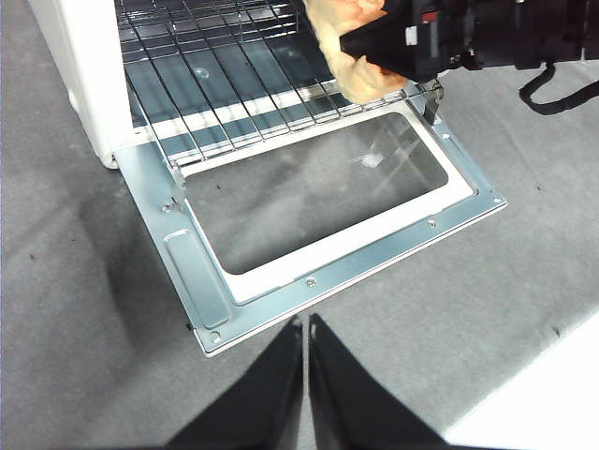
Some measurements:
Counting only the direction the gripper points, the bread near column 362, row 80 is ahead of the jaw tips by 0.234 meters.
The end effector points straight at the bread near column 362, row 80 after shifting 0.041 meters to the right and 0.061 meters up.
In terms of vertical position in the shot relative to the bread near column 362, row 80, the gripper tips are further down.
